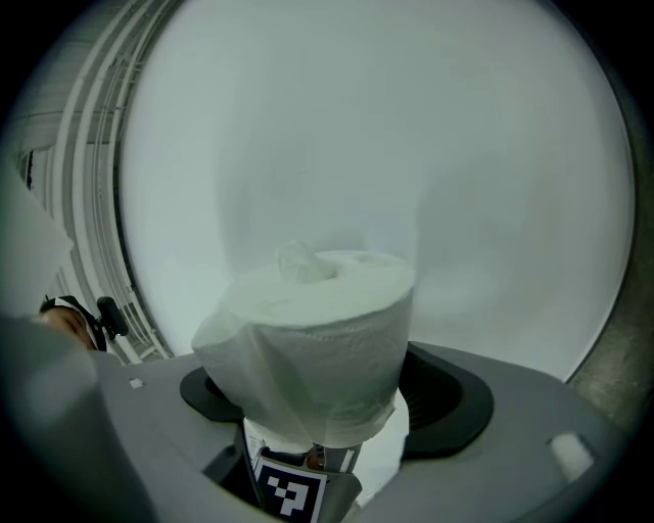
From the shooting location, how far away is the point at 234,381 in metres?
0.057

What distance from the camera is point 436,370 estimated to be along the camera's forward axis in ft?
0.187

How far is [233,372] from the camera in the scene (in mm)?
57
